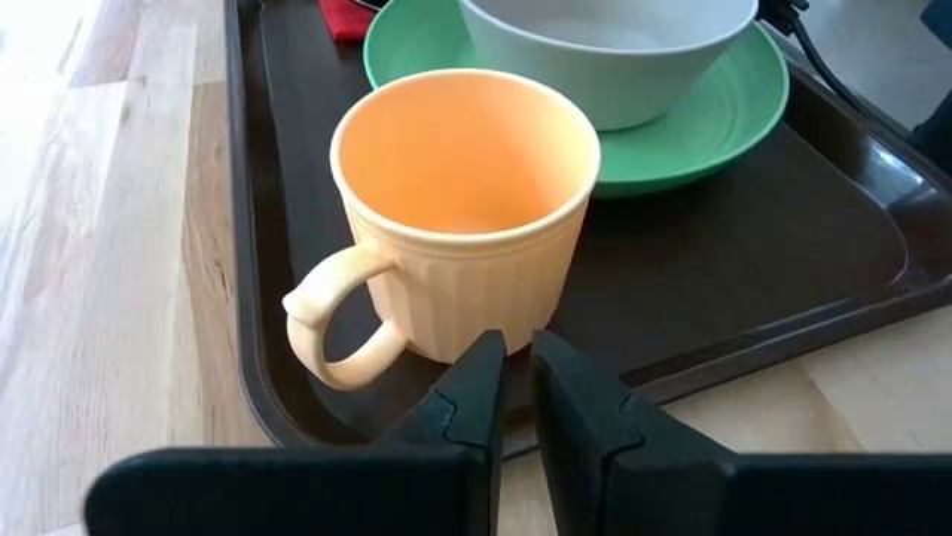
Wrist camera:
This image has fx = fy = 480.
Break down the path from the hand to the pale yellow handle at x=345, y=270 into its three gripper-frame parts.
4.9 cm left, 0.8 cm up, 3.5 cm forward.
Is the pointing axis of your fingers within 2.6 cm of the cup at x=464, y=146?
No.
